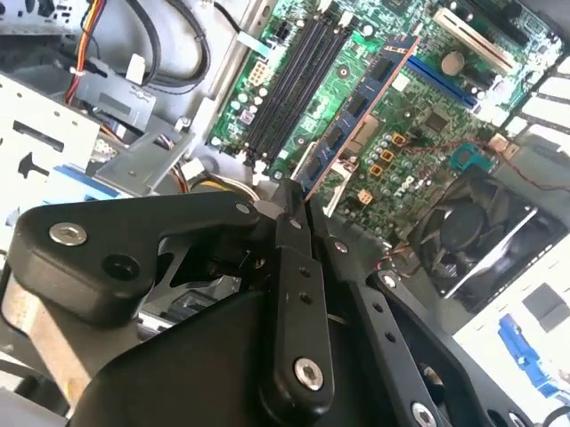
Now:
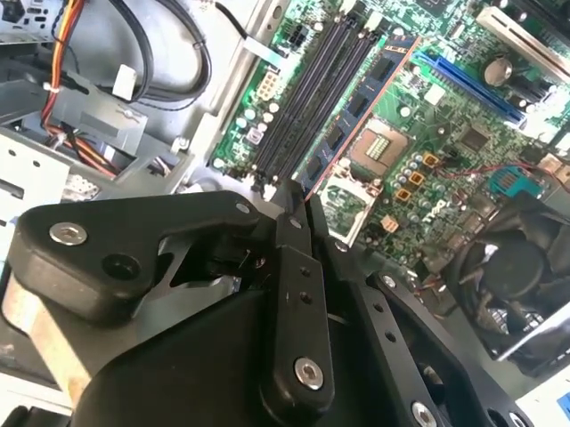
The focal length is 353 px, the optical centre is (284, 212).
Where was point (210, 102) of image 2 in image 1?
[209, 88]
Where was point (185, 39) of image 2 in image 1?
[188, 33]
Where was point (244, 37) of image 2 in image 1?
[238, 32]
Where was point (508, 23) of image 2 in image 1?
[458, 22]
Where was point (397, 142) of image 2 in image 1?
[370, 124]
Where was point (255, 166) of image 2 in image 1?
[247, 144]
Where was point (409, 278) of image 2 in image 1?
[384, 248]
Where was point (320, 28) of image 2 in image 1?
[301, 24]
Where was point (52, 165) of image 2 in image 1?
[87, 125]
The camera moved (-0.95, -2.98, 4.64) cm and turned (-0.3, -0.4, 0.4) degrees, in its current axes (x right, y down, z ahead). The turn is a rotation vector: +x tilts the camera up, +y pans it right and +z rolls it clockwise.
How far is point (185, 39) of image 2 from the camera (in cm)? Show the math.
Match in image 1: (188, 33)
Lens distortion: small
With the camera's turn undone = (188, 33) rotated by (0.3, 0.4, -0.4) degrees = (189, 32)
Disparity in y = 32 - 39 = -7 px, too small to triangulate
Estimated depth ≈ 27.4 cm
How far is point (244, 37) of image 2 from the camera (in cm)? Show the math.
Match in image 1: (238, 32)
Lens distortion: small
With the camera's turn undone = (238, 32) rotated by (0.3, 0.4, -0.4) degrees = (239, 30)
Disparity in y = 30 - 37 = -7 px, too small to triangulate
Estimated depth ≈ 24.9 cm
